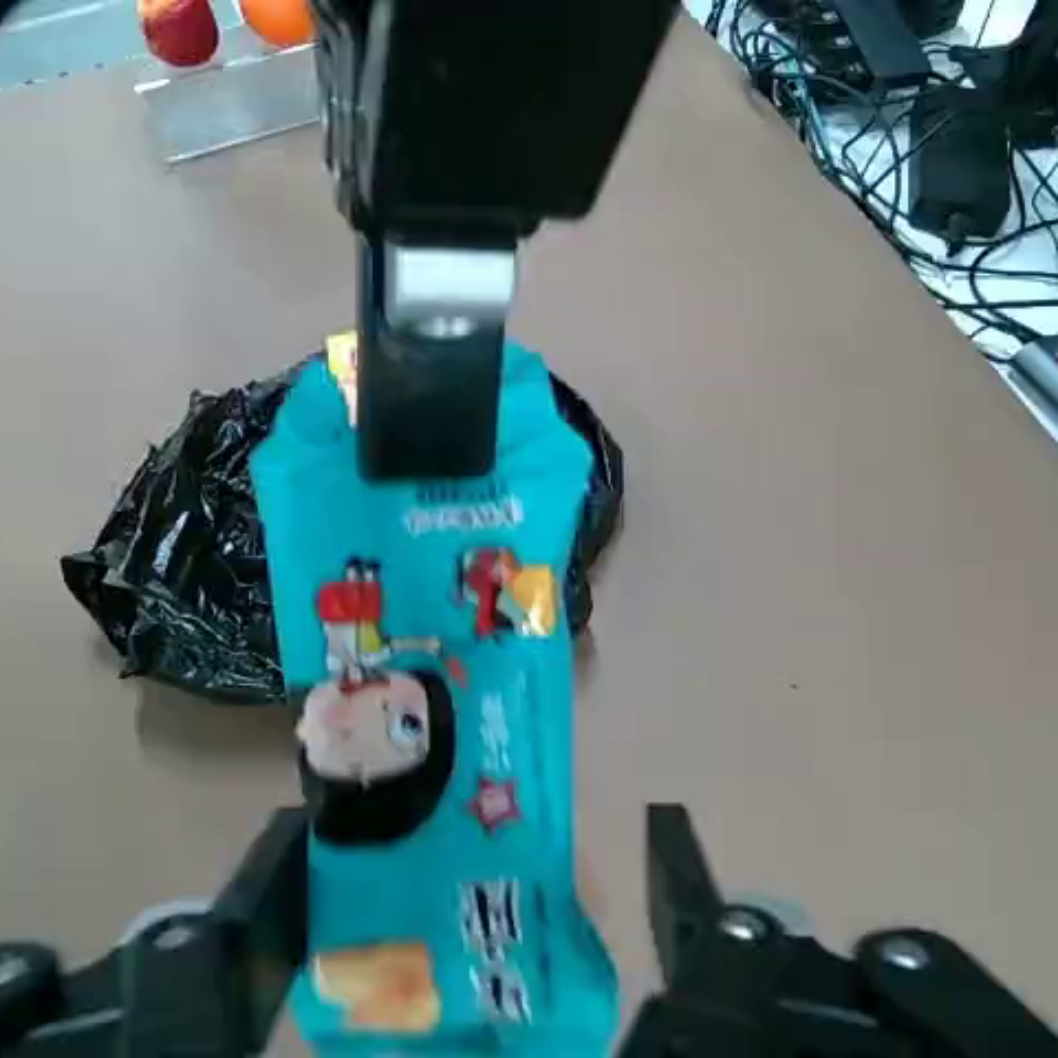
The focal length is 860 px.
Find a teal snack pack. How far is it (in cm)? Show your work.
Location: (415, 589)
Endpoints: (299, 709), (572, 695)
Apparent size = sqrt((572 - 299)**2 + (709 - 695)**2) = 273 px
Physical size ~ 4.5 cm
Distance = focal length * physical size / apparent size = 860 * 4.5 / 273 = 14.2 cm
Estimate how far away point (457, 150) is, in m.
0.12
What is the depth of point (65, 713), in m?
0.59
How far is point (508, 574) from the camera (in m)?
0.15
